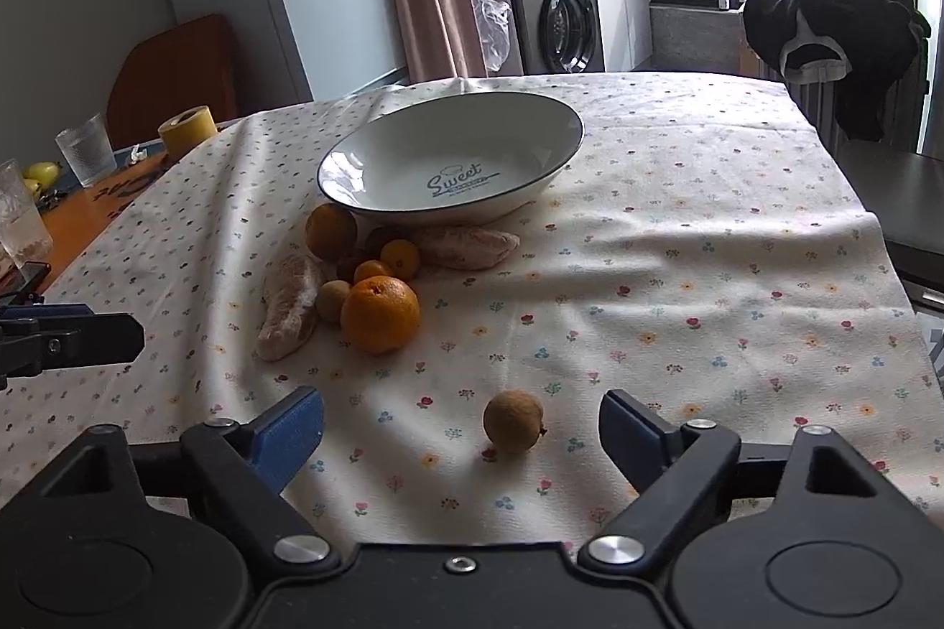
Question: Planning a pinch grasp on the big orange at (382,309): how wide is it? Tell me briefly.
Answer: Roughly 43 millimeters.

Question: Planning a pinch grasp on the small brown round fruit at (514,413): how wide is it? Tell me briefly.
Answer: Roughly 25 millimeters.

Question: camera to the small brown round fruit at (514,413) distance pls
Tell me briefly.
Answer: 218 millimeters.

Question: nearer the camera? the big orange at (382,309) or the white bowl
Answer in a sentence.
Answer: That would be the big orange.

